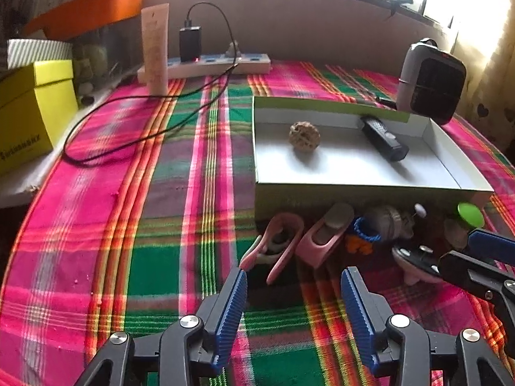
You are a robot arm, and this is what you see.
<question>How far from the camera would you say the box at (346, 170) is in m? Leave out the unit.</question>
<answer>0.234</answer>
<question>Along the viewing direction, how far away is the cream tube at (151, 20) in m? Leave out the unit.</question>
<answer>0.225</answer>
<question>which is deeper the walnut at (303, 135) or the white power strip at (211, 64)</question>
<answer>white power strip</answer>
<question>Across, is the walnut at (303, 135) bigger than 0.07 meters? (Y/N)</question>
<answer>N</answer>
